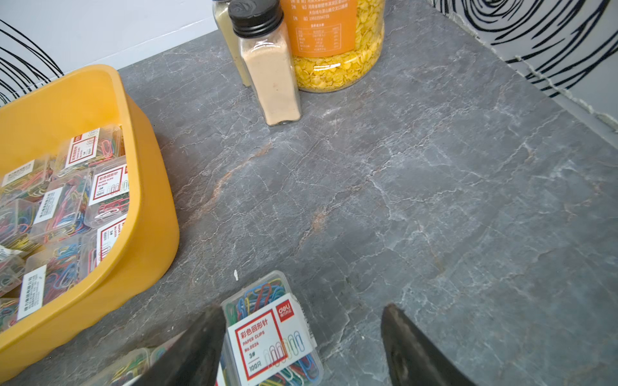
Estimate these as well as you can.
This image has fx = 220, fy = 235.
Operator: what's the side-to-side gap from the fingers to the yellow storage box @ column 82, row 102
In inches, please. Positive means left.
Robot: +10.1
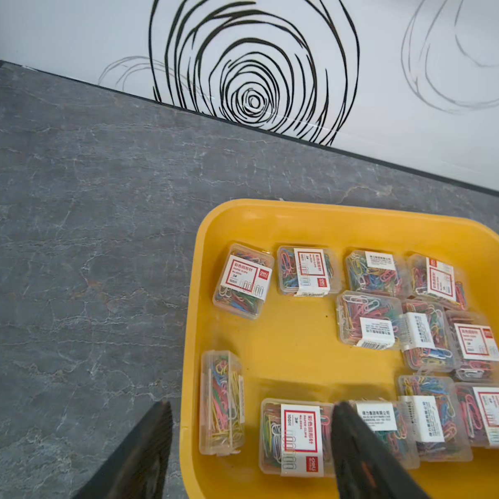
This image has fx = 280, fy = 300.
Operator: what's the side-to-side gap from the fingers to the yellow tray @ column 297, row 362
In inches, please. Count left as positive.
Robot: -1.8
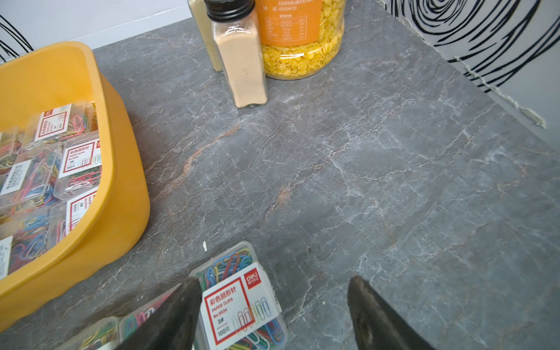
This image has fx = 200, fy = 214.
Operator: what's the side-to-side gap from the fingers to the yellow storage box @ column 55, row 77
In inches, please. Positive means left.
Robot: +10.2
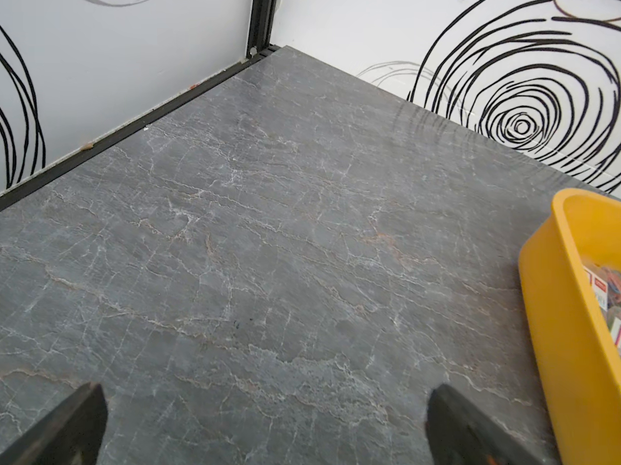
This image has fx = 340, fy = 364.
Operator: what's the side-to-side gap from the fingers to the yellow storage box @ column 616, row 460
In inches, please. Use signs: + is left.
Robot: -7.1
